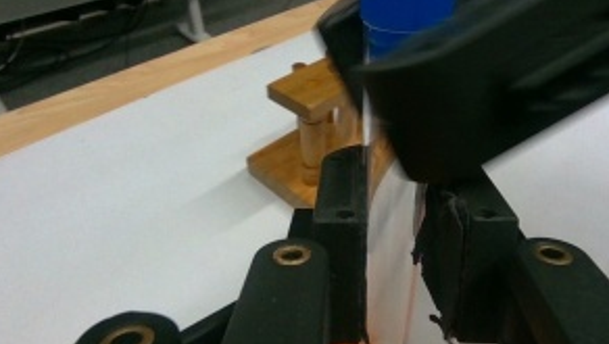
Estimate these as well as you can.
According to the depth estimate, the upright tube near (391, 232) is 0.09 m from the camera.
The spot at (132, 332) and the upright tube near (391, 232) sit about 0.05 m from each other.
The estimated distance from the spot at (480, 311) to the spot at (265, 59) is 0.41 m.
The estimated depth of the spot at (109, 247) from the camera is 0.29 m.
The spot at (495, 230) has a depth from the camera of 0.07 m.
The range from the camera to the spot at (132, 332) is 0.06 m.
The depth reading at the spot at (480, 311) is 0.08 m.
